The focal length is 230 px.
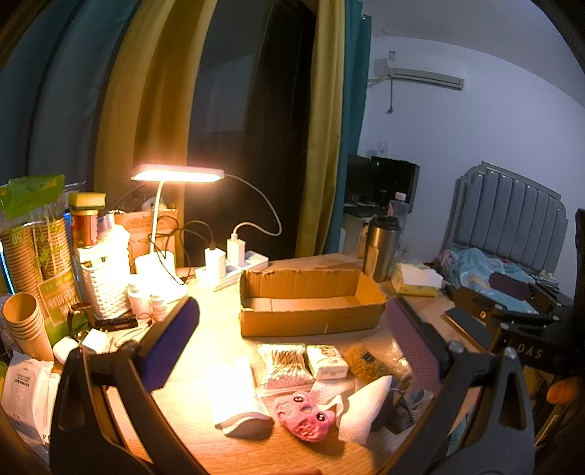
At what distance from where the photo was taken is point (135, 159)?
0.469m

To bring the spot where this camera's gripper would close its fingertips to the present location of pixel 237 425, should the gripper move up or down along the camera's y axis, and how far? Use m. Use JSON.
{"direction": "down", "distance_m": 0.177}

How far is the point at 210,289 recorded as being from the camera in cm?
45.6

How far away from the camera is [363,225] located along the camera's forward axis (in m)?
1.318

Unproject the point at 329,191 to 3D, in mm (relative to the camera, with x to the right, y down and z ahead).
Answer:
(201, -234, 1141)

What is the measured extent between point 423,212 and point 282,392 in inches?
84.02

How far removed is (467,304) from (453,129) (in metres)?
2.225

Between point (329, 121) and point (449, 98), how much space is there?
162.8 cm

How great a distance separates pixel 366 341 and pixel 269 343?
172 millimetres

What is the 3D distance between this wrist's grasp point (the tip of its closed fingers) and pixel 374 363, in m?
0.216

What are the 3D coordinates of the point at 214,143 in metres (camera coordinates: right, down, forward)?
(-0.338, -0.408, 0.887)

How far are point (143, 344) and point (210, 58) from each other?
1.154 meters

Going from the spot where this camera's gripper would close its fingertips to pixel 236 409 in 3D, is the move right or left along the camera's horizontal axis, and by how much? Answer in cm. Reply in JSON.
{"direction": "left", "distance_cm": 6.1}

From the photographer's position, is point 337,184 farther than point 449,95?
No

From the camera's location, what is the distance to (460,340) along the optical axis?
0.323 metres

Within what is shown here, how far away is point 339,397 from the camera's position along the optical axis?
229 millimetres

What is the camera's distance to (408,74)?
1523 millimetres

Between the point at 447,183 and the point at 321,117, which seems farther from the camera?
the point at 447,183

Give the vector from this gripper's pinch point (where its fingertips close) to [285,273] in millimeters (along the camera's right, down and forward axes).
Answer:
(-10, 38, 312)

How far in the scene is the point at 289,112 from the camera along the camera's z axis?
1.139m

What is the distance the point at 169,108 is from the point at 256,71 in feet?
2.380

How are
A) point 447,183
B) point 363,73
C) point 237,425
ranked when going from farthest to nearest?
point 447,183 > point 363,73 > point 237,425

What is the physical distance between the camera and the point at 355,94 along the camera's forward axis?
4.689 feet

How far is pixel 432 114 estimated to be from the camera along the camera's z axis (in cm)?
159.0

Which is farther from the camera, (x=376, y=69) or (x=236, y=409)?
(x=376, y=69)

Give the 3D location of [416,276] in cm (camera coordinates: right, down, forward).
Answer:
(31.3, 9.8, 48.8)

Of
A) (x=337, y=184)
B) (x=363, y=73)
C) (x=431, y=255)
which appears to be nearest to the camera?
(x=337, y=184)
